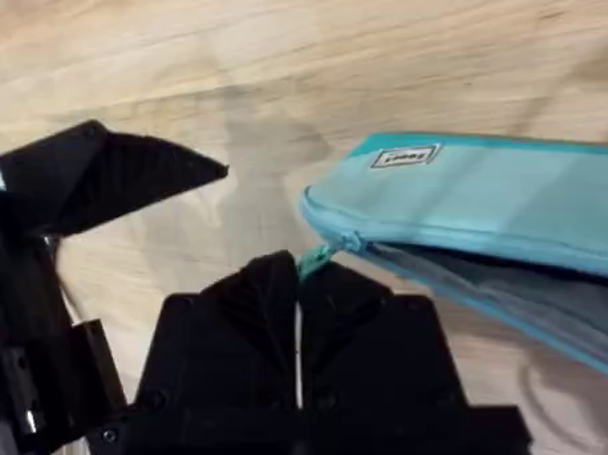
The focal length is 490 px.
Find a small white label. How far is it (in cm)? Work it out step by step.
Position in the image: (408, 157)
Opposite edges: (376, 159), (436, 153)
Apparent span = √((436 - 376)² + (159 - 153)²) = 60 px
Actual span ≈ 3.1 cm
Depth = focal length × actual span / apparent span = 490 × 3.1 / 60 = 25.3 cm
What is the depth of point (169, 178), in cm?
24.5
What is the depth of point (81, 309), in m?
0.55
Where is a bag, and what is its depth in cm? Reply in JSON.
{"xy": [548, 231], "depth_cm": 18.3}
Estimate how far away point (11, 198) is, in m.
0.23
